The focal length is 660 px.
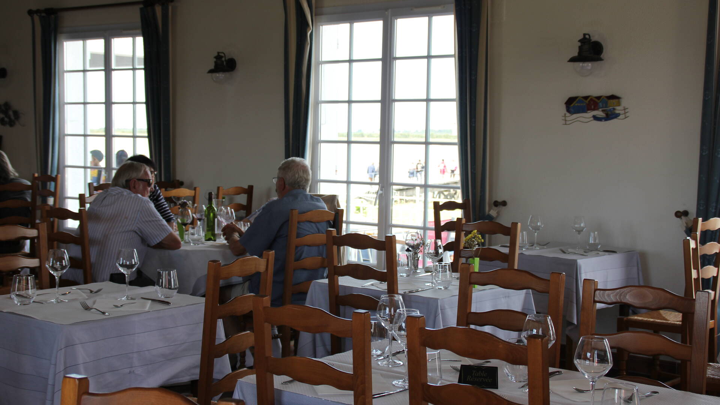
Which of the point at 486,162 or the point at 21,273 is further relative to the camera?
the point at 486,162

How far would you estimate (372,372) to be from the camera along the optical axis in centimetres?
214

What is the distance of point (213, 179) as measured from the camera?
695 cm

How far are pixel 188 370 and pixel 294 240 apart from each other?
134 centimetres

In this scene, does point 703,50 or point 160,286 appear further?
point 703,50

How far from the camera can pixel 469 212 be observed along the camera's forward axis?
17.4 ft

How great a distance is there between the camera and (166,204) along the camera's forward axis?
532cm

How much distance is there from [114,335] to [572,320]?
290 centimetres

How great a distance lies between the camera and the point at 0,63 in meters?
8.30

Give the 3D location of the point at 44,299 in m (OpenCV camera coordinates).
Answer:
(-1.34, 0.41, 2.78)

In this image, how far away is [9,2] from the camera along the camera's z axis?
8.16 meters

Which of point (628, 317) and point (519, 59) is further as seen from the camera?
point (519, 59)

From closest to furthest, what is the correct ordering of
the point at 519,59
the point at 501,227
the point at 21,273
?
the point at 21,273, the point at 501,227, the point at 519,59

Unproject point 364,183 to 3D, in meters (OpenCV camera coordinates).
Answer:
(0.04, -0.17, 6.15)

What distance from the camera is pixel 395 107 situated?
5.97 meters

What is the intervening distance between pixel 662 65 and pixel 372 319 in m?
3.26

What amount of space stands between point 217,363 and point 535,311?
7.23ft

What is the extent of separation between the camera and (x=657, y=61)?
4758 mm

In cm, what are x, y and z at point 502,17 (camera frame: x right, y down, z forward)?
(116, -150, 531)

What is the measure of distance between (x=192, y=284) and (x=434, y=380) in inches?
111

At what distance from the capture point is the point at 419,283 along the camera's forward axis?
349 cm

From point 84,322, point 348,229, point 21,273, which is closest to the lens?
point 84,322

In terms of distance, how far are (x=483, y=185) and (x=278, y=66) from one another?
8.02ft
